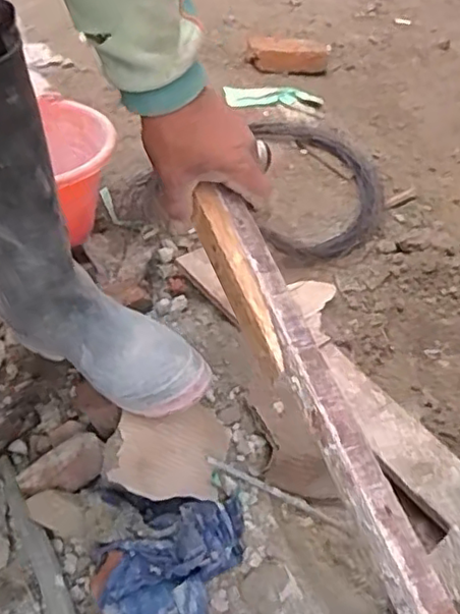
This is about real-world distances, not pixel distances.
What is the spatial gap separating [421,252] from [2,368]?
0.656 m

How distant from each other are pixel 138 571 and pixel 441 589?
266 millimetres

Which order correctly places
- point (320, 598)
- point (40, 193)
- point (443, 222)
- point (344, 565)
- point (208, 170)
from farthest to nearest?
point (443, 222) → point (344, 565) → point (320, 598) → point (40, 193) → point (208, 170)

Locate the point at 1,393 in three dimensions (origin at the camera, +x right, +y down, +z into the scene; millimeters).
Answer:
(-277, 104, 759)

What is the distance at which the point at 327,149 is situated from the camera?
118.5 cm

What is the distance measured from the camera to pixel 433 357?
0.937 meters

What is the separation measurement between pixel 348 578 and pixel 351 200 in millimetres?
634

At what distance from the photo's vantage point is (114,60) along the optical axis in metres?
0.436

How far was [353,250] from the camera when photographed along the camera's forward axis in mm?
1033

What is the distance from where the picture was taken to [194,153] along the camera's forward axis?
485 millimetres

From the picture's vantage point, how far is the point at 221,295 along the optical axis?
862mm

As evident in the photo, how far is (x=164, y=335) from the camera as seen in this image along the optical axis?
669mm

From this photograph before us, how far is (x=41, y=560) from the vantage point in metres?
0.564

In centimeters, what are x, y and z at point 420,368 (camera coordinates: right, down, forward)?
(27.0, 8.6, 92.1)

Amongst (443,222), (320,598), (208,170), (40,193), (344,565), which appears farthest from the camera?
(443,222)

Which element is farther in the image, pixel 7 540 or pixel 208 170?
pixel 7 540

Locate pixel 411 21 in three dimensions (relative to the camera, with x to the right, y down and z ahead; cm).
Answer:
(45.0, -71.3, 159.2)

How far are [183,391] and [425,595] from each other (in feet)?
1.020

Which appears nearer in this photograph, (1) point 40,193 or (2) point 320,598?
(1) point 40,193

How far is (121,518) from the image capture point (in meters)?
0.564

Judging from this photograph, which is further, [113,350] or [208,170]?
[113,350]

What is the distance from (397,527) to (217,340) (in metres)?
0.476

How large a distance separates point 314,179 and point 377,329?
0.338 m
